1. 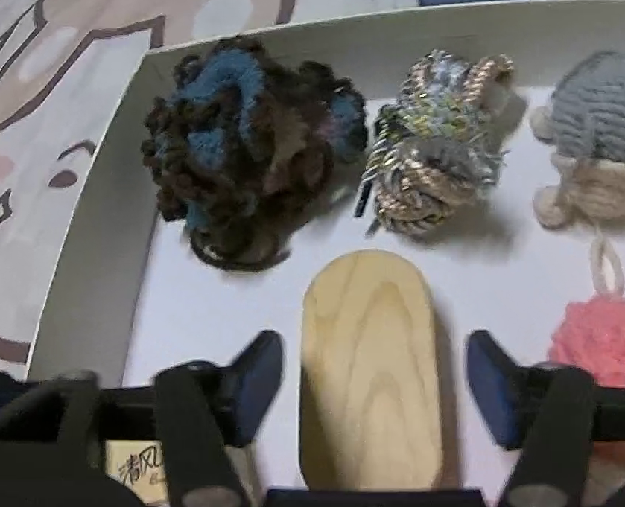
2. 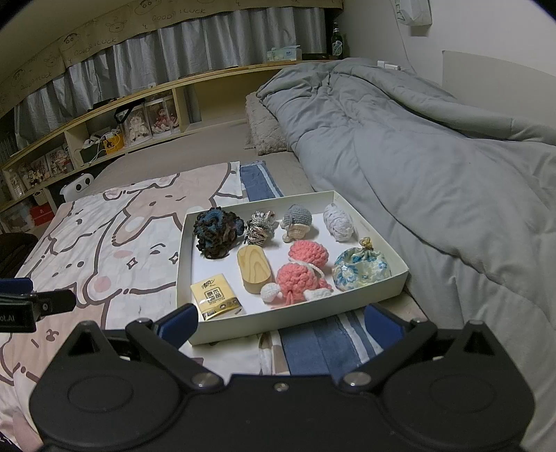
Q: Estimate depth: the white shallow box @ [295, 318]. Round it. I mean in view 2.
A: 0.31 m.
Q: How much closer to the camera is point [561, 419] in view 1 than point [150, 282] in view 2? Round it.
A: 0.34 m.
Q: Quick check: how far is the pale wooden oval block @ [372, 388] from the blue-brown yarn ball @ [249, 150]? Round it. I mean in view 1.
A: 0.10 m.
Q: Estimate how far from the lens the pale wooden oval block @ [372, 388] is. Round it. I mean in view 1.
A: 0.17 m.
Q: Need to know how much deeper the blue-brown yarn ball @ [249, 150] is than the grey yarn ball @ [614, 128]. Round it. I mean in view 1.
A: 0.03 m.
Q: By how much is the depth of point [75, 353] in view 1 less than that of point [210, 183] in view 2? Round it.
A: 0.49 m.
